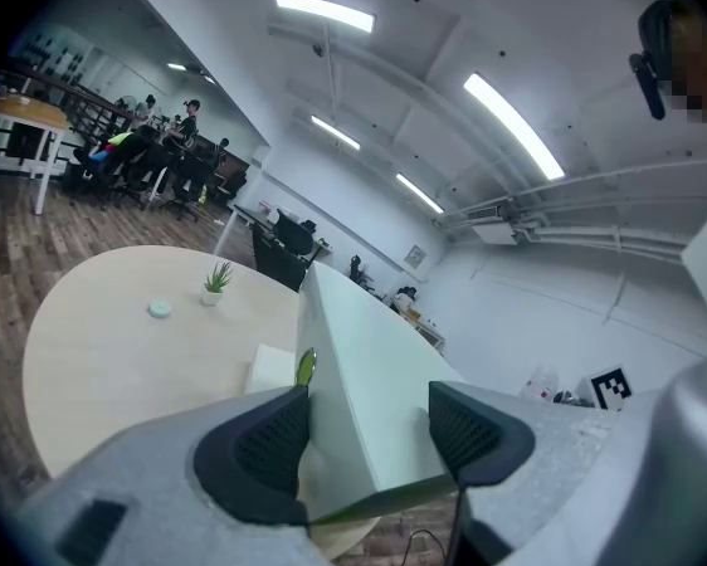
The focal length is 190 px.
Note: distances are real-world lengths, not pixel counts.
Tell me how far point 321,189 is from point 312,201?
0.41 metres

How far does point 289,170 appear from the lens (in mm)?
4669

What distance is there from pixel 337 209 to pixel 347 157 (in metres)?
1.44

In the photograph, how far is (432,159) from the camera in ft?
10.40

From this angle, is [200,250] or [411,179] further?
[411,179]

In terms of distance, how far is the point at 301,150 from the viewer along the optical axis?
4546 mm

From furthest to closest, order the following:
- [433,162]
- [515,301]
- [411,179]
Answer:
1. [411,179]
2. [433,162]
3. [515,301]

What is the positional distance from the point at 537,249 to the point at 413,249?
10.292 ft

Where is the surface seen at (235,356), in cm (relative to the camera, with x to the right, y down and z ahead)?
(-27.0, 16.4, 38.4)

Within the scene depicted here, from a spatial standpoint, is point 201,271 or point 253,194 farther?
point 253,194

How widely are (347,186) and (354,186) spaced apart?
16.5 cm

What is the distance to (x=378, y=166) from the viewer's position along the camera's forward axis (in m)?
4.30

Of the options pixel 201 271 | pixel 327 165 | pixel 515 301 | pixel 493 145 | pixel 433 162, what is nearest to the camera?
pixel 201 271

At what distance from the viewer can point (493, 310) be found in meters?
2.53

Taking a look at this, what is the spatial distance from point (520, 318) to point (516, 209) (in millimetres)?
1716

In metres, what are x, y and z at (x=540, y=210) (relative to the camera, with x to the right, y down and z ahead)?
(2.634, -1.076, 1.915)

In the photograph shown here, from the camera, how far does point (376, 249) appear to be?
5115 millimetres

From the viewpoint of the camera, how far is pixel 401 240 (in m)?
5.07

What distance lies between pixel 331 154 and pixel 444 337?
5201mm

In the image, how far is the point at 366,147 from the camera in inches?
158.41

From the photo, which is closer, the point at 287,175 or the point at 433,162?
the point at 433,162

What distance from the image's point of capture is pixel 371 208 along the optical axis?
4.89 meters

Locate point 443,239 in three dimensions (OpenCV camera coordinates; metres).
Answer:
(2.558, -1.269, 5.052)
